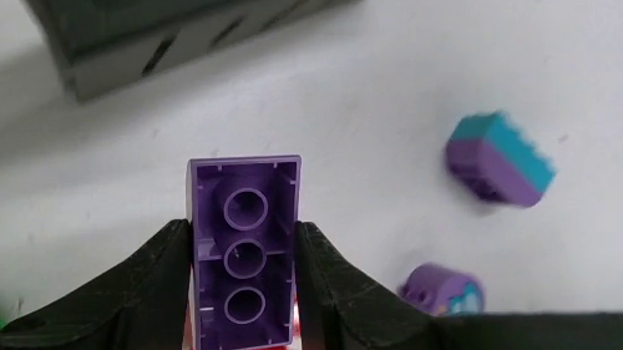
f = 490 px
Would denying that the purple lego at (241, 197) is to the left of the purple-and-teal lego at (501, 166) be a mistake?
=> Yes.
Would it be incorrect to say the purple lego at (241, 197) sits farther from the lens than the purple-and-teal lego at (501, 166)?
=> Yes.
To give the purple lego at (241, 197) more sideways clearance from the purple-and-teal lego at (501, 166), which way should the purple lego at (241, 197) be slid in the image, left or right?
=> Left.
